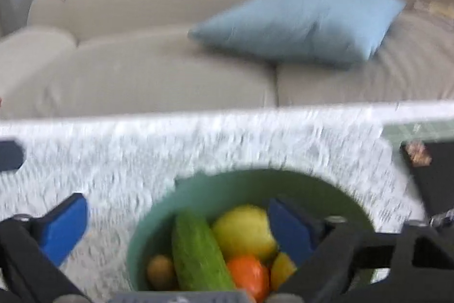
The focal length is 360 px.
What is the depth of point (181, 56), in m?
0.896
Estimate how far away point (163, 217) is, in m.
0.323
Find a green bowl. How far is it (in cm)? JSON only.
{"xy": [210, 197], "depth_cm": 34.4}
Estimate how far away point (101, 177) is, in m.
0.517
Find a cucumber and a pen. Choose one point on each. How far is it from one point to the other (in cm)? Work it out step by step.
Cucumber: at (199, 264), depth ≈ 24.3 cm
Pen: at (449, 216), depth ≈ 29.4 cm
Gap across the image ≈ 27.1 cm
Depth gap = 29.4 − 24.3 = 5.1 cm
Total distance = √(gap across the image² + depth gap²) = √(27.1² + 5.1²) = 27.6 cm
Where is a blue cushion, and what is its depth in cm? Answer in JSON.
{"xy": [331, 26], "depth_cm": 67.5}
